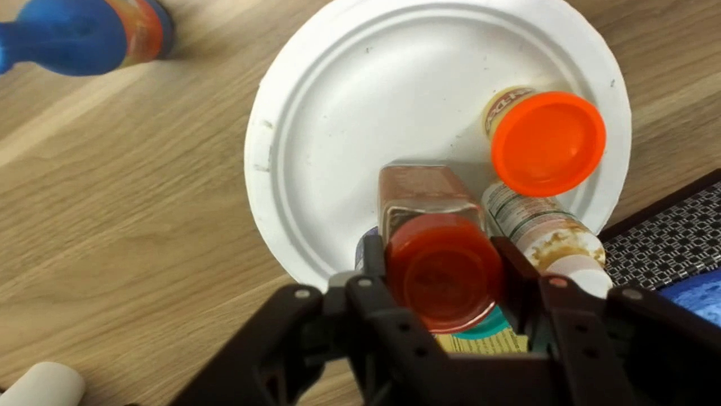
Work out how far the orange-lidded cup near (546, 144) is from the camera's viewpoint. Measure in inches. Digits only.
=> 7.6
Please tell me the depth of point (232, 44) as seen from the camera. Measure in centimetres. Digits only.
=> 22.5
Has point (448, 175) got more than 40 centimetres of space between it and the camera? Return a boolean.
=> false
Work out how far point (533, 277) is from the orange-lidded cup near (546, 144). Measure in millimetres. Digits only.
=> 86
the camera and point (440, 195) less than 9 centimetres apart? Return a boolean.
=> false
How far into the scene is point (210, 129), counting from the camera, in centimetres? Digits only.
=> 24.6
